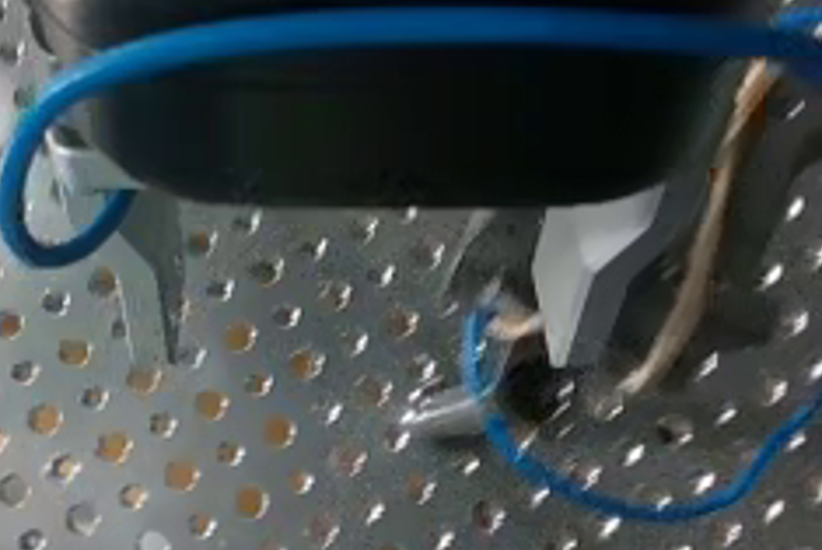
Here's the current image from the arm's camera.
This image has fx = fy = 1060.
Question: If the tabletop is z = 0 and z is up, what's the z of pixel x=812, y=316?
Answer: It's 0 mm up.

